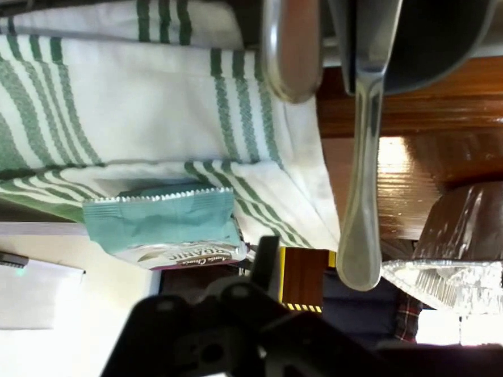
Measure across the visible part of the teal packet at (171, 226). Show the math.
Physical size: about 8.9 cm
Edges: (89, 234), (236, 221)
Apparent size = sqrt((236 - 89)^2 + (234 - 221)^2) = 148 px
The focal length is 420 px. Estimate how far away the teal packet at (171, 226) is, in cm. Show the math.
Distance = focal length * physical size / apparent size = 420 * 8.9 / 148 = 25.3 cm
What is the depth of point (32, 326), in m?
2.38
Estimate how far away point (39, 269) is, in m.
2.47
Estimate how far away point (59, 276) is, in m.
2.63
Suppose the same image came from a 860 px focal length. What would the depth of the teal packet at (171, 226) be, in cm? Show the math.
Distance = focal length * physical size / apparent size = 860 * 8.9 / 148 = 51.7 cm
